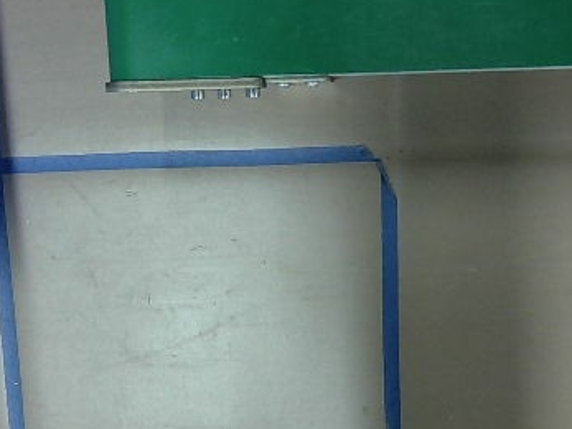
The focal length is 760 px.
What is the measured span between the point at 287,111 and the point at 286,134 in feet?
0.045

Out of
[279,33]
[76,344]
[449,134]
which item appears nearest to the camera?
[279,33]

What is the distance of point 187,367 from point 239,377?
0.034 metres

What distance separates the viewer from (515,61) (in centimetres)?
37.6

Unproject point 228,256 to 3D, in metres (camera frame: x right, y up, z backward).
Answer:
(-0.035, -0.026, -0.473)

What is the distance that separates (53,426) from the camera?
496mm

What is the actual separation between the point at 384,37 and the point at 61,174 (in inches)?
8.51

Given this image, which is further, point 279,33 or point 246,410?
point 246,410

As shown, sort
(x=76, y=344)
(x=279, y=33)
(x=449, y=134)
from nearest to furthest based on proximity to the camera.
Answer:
(x=279, y=33) → (x=449, y=134) → (x=76, y=344)

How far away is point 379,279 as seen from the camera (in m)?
0.471

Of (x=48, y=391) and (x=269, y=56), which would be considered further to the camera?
(x=48, y=391)

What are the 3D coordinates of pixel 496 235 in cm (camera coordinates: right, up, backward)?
(12.9, -1.3, -46.3)

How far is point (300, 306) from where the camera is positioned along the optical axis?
18.73 inches

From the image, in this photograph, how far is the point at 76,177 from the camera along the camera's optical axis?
0.471m

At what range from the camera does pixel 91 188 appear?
0.471m

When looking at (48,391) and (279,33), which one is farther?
(48,391)

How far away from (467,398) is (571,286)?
9.6 cm

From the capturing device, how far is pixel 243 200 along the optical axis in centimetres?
46.8

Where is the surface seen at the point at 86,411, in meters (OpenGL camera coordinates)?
(-0.126, -0.125, -0.493)

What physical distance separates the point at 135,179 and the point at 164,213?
0.088 feet

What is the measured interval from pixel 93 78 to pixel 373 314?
0.727 ft

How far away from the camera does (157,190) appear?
0.470 meters

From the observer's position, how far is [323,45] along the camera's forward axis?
38.1 cm
